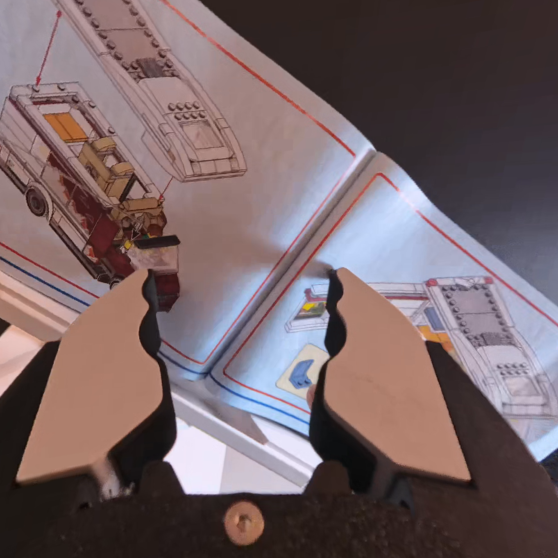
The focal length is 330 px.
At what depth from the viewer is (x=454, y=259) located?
148mm

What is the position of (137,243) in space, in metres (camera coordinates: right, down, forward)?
(-0.060, -0.015, 0.132)

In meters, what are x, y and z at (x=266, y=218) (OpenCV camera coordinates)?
(-0.006, -0.024, 0.134)

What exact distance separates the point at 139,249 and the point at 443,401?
0.117m

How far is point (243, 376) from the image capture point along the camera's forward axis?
0.497ft

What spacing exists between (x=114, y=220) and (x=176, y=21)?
72 mm

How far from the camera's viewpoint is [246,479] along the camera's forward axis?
0.319 m

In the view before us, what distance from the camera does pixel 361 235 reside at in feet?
0.458

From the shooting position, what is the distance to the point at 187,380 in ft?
0.500

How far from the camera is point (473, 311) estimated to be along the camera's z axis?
0.156 meters

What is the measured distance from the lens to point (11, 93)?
10.8cm

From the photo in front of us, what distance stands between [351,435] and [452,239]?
4.26 inches

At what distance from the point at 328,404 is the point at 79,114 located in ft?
0.413

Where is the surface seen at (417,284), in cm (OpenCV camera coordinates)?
(5.8, 0.3, 14.9)

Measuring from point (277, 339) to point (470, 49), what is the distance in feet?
0.424

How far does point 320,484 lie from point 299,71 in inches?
5.02

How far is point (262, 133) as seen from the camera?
0.406 ft

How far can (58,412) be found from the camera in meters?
0.064
